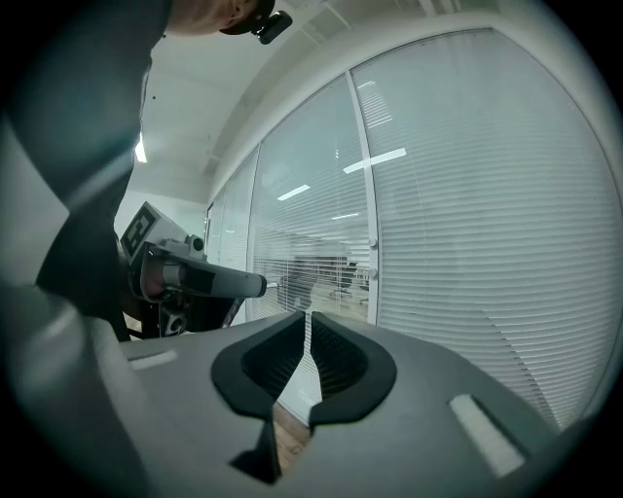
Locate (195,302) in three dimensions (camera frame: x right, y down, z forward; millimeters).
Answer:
(-136, 67, 134)

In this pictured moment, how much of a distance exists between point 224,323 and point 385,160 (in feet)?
2.03

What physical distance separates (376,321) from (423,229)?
12.81 inches

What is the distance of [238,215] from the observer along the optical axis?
123.7 centimetres

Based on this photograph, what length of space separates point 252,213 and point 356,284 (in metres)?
0.90

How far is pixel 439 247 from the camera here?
33.9cm

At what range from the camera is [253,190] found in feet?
3.51

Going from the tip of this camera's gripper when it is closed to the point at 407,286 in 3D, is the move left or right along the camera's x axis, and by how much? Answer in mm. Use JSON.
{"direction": "right", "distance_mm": 285}

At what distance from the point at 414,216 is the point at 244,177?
4.583 feet

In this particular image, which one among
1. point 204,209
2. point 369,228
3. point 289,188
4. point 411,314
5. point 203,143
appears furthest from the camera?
point 204,209

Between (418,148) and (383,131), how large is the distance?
6.35 inches

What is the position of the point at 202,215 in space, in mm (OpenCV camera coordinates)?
(-2146, -552, 2418)

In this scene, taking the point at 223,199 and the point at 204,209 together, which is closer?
the point at 223,199

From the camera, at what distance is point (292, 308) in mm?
670

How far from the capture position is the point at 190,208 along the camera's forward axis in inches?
90.31

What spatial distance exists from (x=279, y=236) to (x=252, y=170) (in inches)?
30.74

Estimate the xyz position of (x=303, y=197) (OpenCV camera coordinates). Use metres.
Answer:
(-0.052, -0.225, 0.696)

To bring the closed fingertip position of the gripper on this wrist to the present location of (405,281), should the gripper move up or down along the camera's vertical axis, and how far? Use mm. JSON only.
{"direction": "down", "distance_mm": 60}

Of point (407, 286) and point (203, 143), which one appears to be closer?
point (407, 286)

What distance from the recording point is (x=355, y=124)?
526mm

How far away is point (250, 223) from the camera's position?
1.04 meters

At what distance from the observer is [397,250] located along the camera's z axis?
1.372 feet

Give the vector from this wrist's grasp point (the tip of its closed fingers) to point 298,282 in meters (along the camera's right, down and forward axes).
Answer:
(-0.065, 0.126, 0.555)

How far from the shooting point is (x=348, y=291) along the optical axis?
1.635 feet

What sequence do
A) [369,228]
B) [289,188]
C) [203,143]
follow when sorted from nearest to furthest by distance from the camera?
[369,228] < [289,188] < [203,143]

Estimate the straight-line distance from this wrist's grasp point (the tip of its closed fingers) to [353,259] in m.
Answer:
0.42

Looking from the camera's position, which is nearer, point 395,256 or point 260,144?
point 395,256
